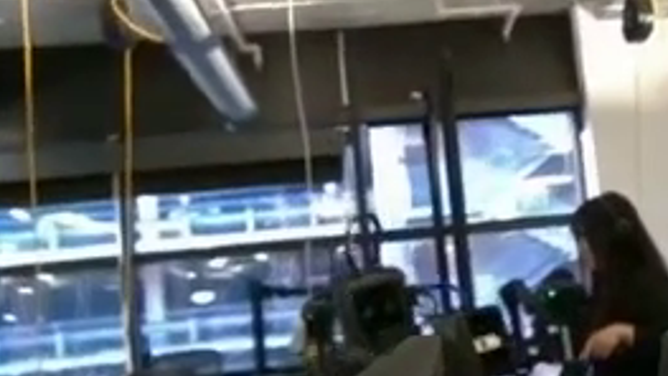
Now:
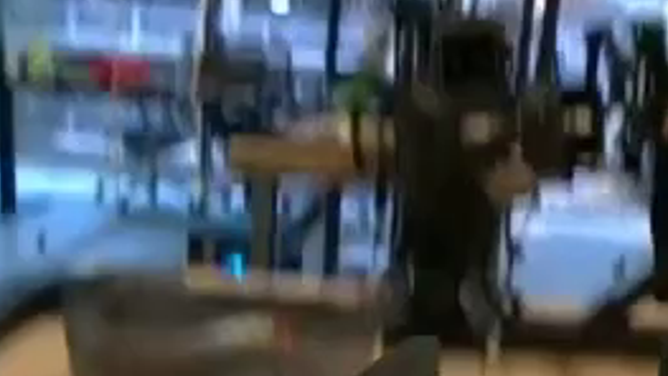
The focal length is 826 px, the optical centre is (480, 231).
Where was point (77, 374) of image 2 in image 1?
out of view
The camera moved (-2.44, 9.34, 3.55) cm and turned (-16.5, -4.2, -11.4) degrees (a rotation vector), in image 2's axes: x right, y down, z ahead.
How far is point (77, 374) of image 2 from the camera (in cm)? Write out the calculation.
In image 1: out of view, so can't triangulate
Estimated depth ~ 54.2 cm
